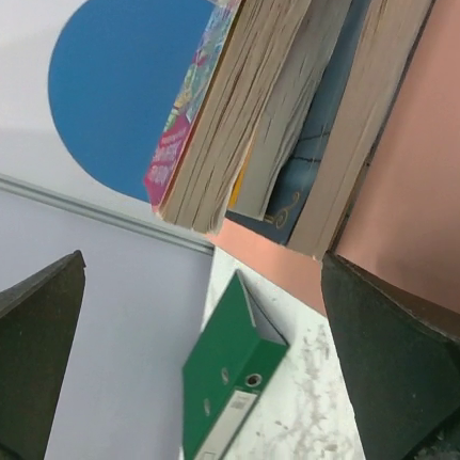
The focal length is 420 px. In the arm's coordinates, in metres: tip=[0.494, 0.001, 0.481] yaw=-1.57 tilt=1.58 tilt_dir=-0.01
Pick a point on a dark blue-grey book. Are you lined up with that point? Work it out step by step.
Dark blue-grey book: at (296, 179)
Going straight down, the gripper lands at: (320, 305)
Gap right in the picture ~ 0.021 m, after correcting for the viewing angle (in raw pixels, the point is left of the landing spot)
Gap up in the picture ~ 0.043 m
Picture right, in the arm's axes = (cos(yaw), sin(yaw)) = (cos(-1.57), sin(-1.57)) = (0.001, -1.000)
Picture up, in the arm's axes = (-sin(yaw), cos(yaw)) = (1.000, 0.001)
Move = gap right * picture right + gap up * picture up = 0.021 * (0.001, -1.000) + 0.043 * (1.000, 0.001) = (0.043, -0.021) m
Target = tip + move = (0.494, 0.001) + (0.043, -0.021) = (0.537, -0.020) m
Length of the move = sqrt(0.043**2 + (-0.021)**2) = 0.048 m
Lined up (within 0.02 m)? 0.048 >= 0.02, so no
